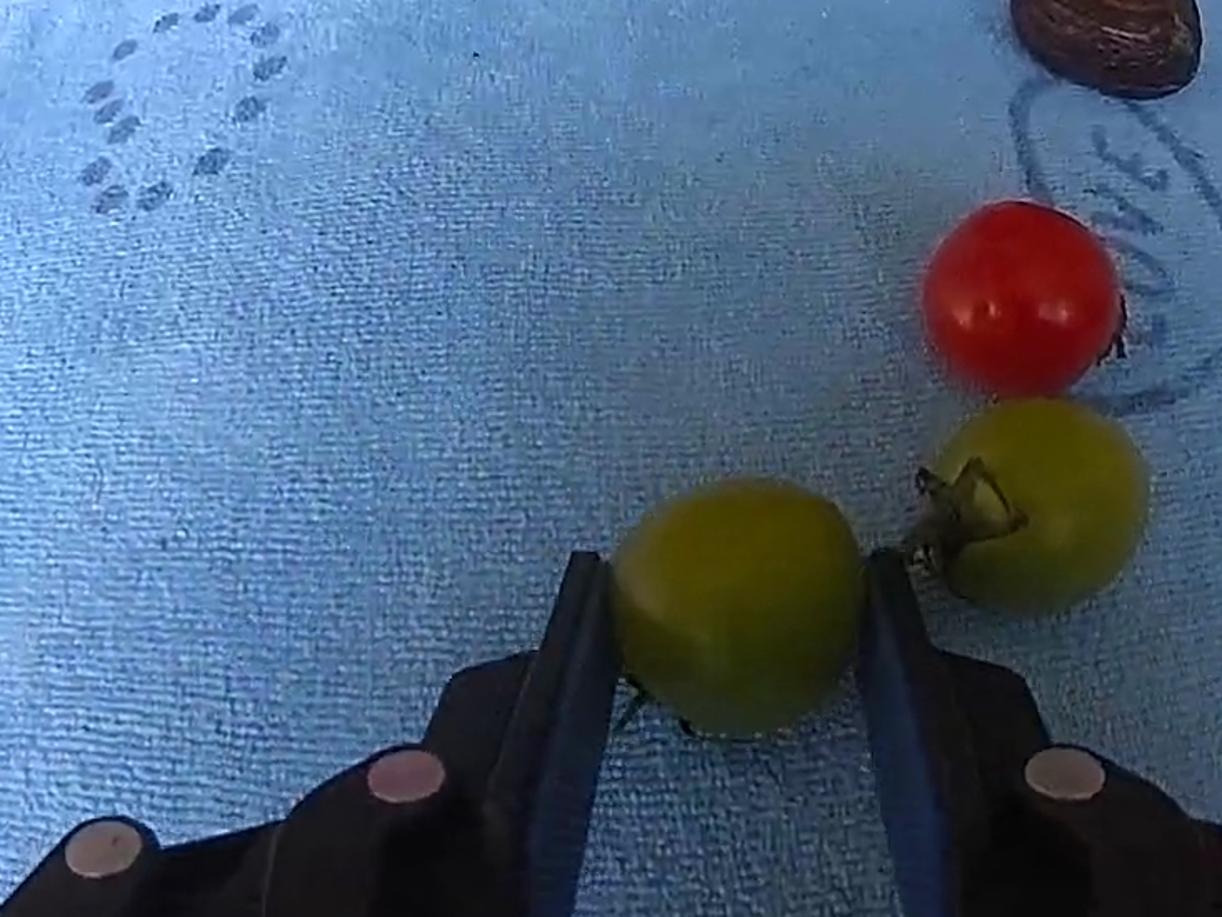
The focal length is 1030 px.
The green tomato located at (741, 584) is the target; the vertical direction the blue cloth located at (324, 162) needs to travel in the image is down.
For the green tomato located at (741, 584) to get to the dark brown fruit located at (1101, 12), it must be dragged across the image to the right.
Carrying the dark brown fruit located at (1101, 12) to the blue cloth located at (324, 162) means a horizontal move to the left in the frame.
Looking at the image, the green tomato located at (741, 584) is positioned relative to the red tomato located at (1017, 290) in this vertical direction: down.
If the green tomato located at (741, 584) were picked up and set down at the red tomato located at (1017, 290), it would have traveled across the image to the right.
